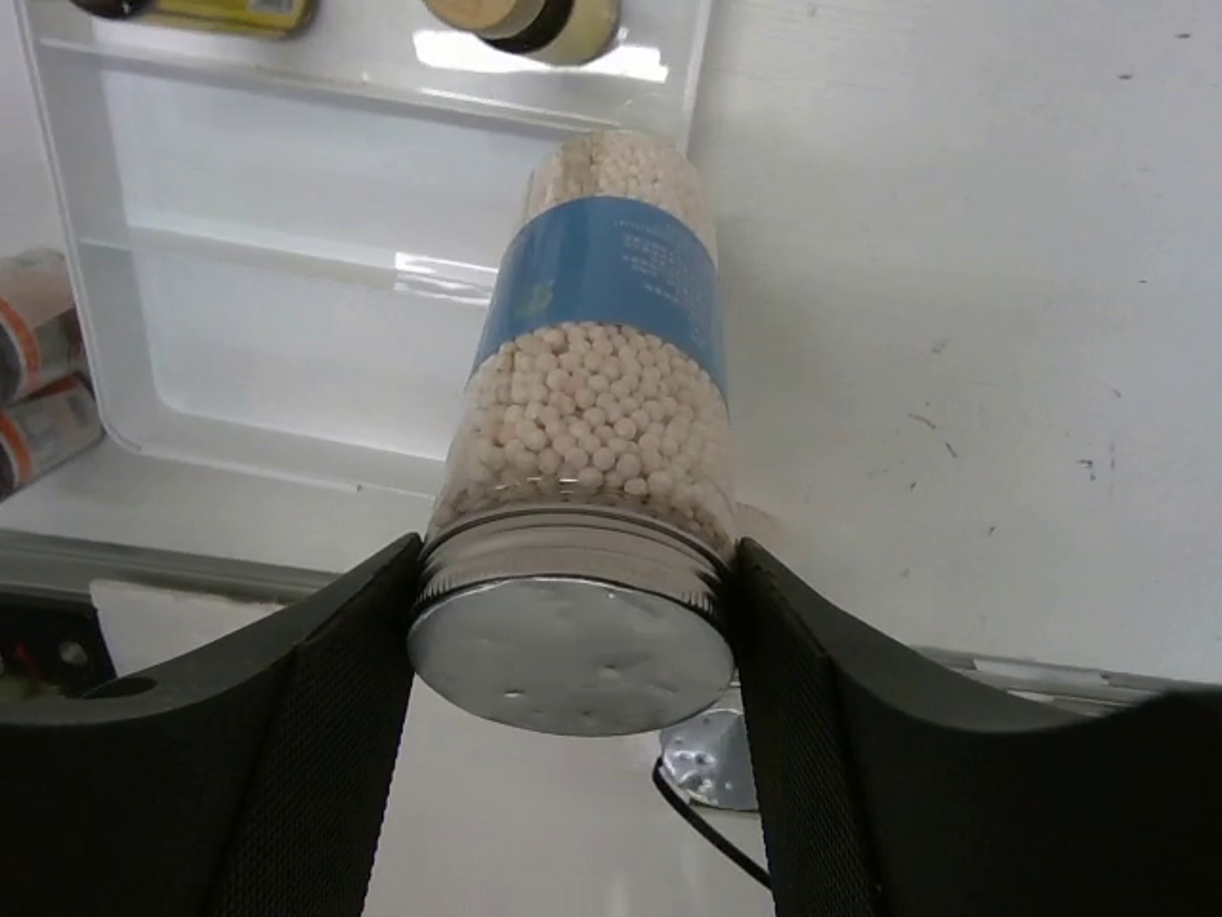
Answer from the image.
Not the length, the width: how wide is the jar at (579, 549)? Looks like 53mm.
